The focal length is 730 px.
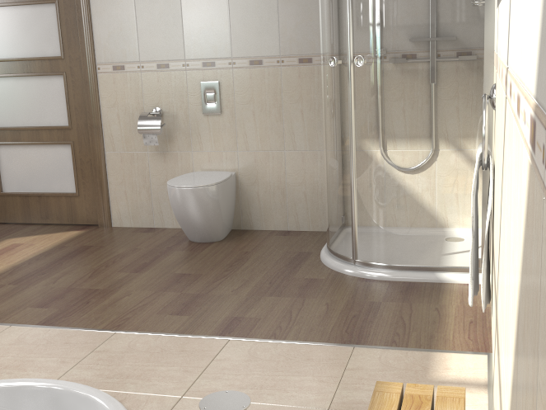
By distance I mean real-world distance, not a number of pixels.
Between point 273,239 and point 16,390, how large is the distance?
2.06 metres

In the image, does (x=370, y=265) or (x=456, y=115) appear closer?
(x=456, y=115)

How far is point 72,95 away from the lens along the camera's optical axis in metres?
4.78

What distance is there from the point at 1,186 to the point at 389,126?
2.97 metres

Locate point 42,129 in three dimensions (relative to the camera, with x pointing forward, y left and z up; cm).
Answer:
(489, 153, 50)

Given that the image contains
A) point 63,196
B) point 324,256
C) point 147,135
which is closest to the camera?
point 324,256

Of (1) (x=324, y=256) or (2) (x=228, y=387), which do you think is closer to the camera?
(2) (x=228, y=387)

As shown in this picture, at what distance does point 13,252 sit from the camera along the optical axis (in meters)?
4.39

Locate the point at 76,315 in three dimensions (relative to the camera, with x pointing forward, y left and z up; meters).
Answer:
(3.27, 0.88, -0.49)

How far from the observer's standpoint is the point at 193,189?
162 inches

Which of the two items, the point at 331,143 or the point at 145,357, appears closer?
the point at 145,357

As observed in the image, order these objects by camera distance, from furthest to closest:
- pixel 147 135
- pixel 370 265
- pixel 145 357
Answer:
pixel 147 135, pixel 370 265, pixel 145 357

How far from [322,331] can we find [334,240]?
90cm

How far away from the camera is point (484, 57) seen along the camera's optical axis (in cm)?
320

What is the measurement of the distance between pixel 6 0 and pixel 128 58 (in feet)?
3.03

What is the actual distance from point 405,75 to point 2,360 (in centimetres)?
208

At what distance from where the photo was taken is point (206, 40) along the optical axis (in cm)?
444

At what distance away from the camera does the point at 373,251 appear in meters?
3.56

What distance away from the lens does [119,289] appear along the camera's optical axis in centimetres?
360

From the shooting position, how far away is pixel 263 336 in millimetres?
2924

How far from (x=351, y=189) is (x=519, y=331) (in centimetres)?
268

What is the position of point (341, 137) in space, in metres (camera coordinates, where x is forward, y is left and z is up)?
(3.57, -0.34, 0.33)

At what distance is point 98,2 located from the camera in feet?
15.0
